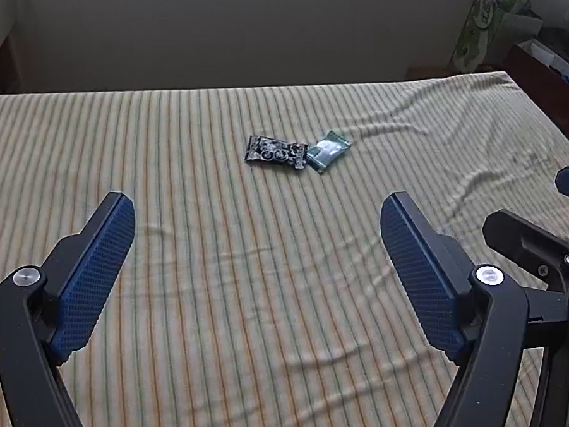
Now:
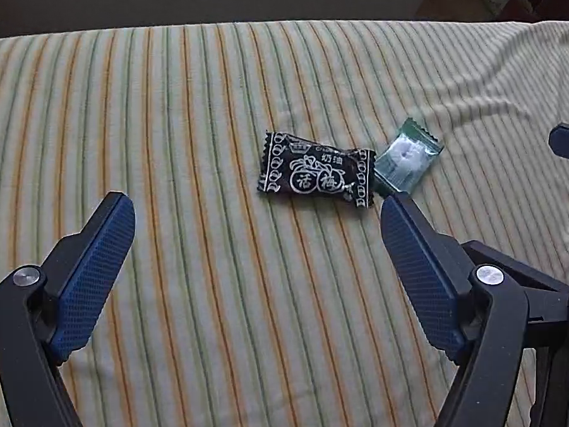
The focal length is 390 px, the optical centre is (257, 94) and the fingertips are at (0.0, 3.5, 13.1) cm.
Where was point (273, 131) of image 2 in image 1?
[254, 135]
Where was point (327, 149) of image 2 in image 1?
[280, 142]
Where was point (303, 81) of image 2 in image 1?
[270, 114]
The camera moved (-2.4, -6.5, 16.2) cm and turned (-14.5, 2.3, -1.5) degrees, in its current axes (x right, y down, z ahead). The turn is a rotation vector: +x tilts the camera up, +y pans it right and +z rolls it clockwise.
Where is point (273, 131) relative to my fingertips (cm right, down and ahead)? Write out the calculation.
In image 1: (254, 135)
Lens distortion: small
Without the rotation = (254, 135) rotated by (14.5, -2.3, 1.5) degrees = (238, 35)
Disparity in y = 35 - 131 = -96 px
Pixels from centre = 35 - 94 = -59 px
Depth = (focal length * move down - pixels from centre * move ahead) / disparity = (390 * (-6.5) - (-59) * 16.2) / (-96) = (-2535 - (-955.8)) / (-96) = -1579.2 / (-96) = 16.4 cm
Right of the camera = (x - centre x) * depth / focal length = (273 - 257) * 16.4 / 390 = 0.7 cm
Down from the camera = (y - centre y) * depth / focal length = (131 - 94) * 16.4 / 390 = 1.6 cm
Offset = (right, down, depth) - fingertips = (0.7, 1.6, 16.4) - (0.0, 3.5, 13.1) = (0.7, -1.9, 3.3) cm
If I closed now, would that point be between the fingertips? no
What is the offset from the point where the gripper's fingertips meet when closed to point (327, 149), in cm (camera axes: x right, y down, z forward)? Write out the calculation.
In image 1: (280, 142)
Lens distortion: small
Without the rotation = (280, 142) rotated by (14.5, -2.3, 1.5) degrees = (264, 43)
Disparity in y = 43 - 149 = -106 px
Pixels from centre = 43 - 94 = -51 px
Depth = (focal length * move down - pixels from centre * move ahead) / disparity = (390 * (-6.5) - (-51) * 16.2) / (-106) = (-2535 - (-826.2)) / (-106) = -1708.8 / (-106) = 16.1 cm
Right of the camera = (x - centre x) * depth / focal length = (327 - 257) * 16.1 / 390 = 2.9 cm
Down from the camera = (y - centre y) * depth / focal length = (149 - 94) * 16.1 / 390 = 2.3 cm
Offset = (right, down, depth) - fingertips = (2.9, 2.3, 16.1) - (0.0, 3.5, 13.1) = (2.9, -1.2, 3.0) cm
If I closed now, would that point be between the fingertips? no
